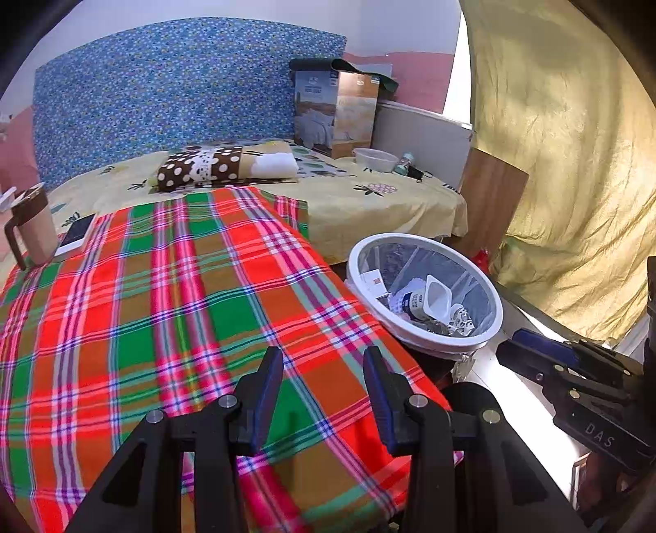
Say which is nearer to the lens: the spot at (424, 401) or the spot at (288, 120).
the spot at (424, 401)

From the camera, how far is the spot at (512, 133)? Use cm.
70.3 cm

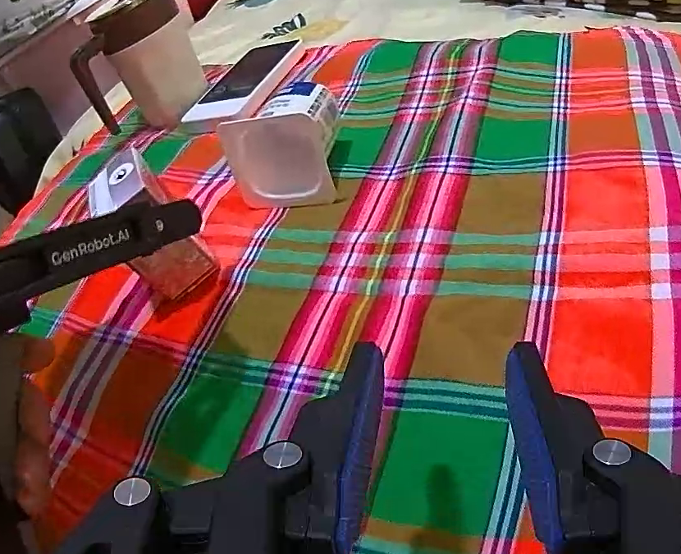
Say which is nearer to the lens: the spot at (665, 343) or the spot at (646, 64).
the spot at (665, 343)

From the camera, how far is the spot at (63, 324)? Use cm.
30.5 cm

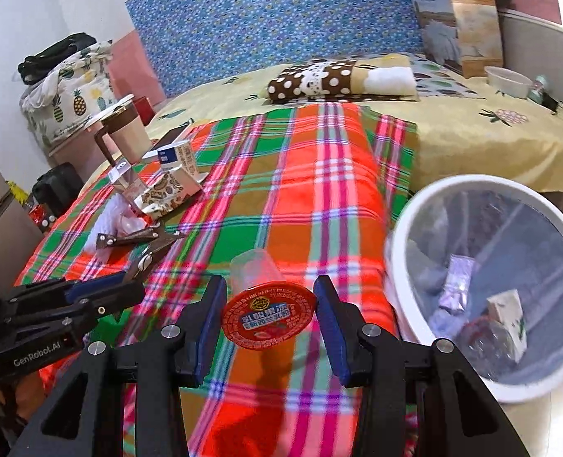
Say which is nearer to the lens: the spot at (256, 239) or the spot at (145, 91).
the spot at (256, 239)

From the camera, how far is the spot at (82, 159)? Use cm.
97.0 cm

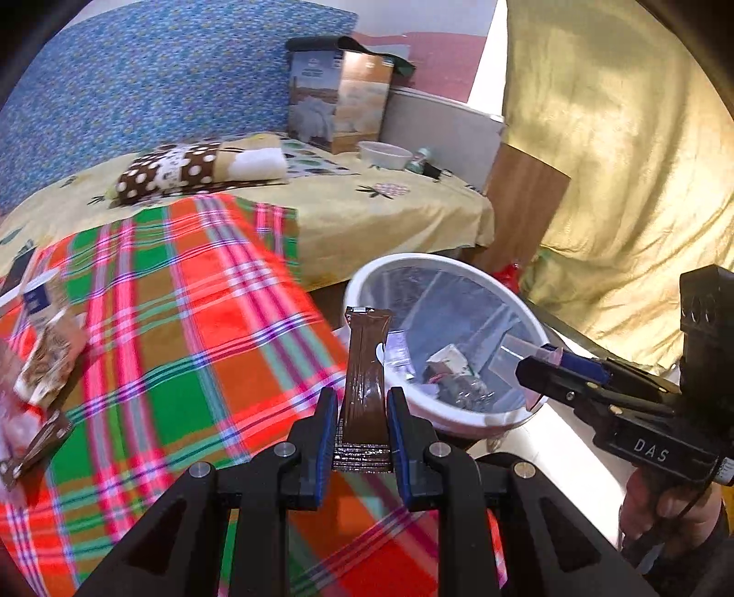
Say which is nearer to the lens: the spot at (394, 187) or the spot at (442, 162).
the spot at (394, 187)

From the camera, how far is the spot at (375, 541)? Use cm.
12.4 cm

